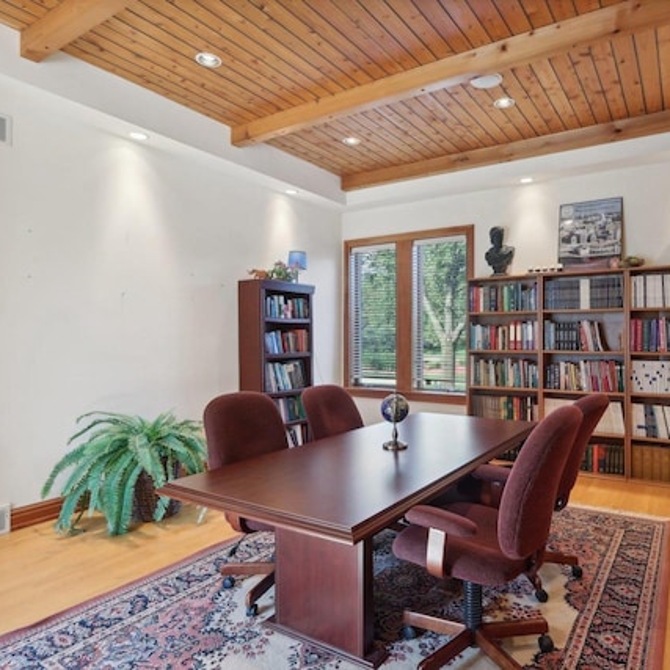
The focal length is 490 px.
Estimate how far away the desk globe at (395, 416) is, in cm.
251.0
